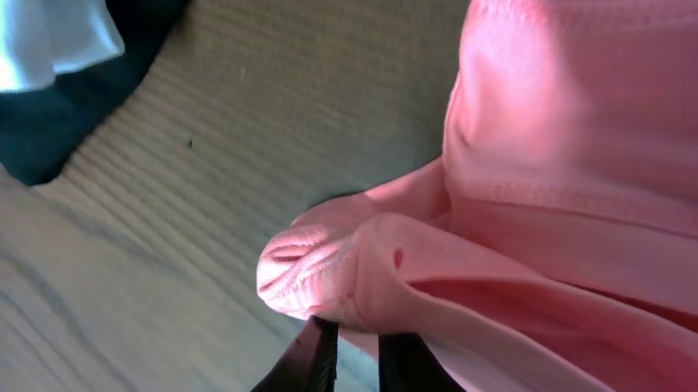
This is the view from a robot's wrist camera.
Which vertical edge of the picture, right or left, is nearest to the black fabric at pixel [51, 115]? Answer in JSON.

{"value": "left"}

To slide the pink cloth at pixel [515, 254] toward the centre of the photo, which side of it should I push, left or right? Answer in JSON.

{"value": "right"}

